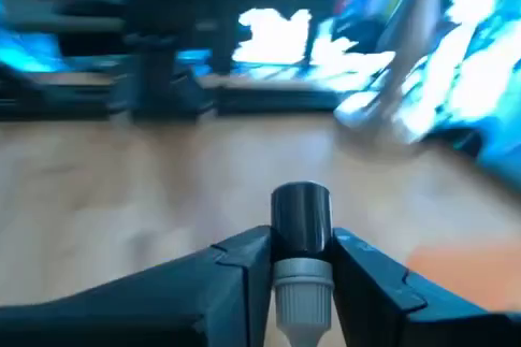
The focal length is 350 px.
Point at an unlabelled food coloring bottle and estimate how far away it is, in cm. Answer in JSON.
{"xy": [301, 240], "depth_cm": 9.7}
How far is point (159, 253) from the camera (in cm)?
26.5
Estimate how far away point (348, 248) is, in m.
0.087
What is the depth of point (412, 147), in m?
0.448
